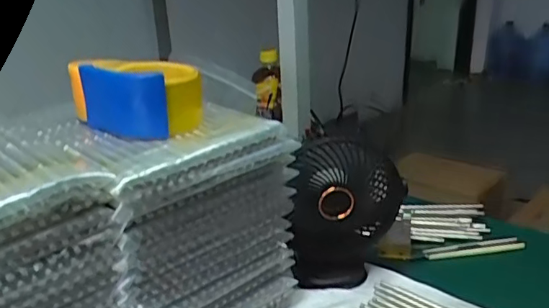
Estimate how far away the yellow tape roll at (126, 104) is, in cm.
52.7
